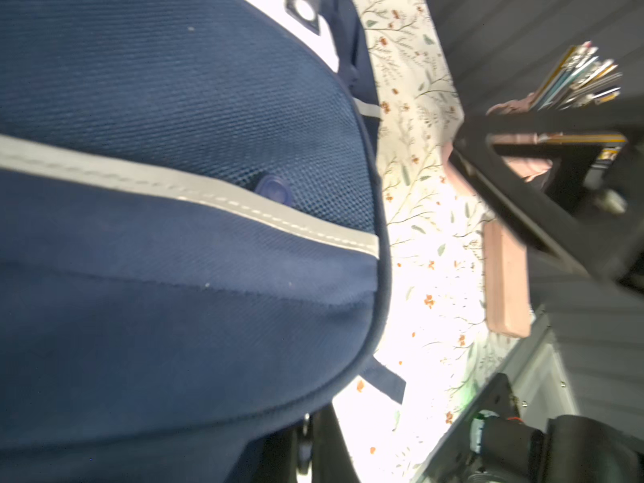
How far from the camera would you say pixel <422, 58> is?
46.0 centimeters
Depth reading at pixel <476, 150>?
13.1 centimeters
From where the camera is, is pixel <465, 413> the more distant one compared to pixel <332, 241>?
Yep
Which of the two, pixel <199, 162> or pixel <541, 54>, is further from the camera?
Pixel <541, 54>
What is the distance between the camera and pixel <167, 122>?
7.6 centimeters
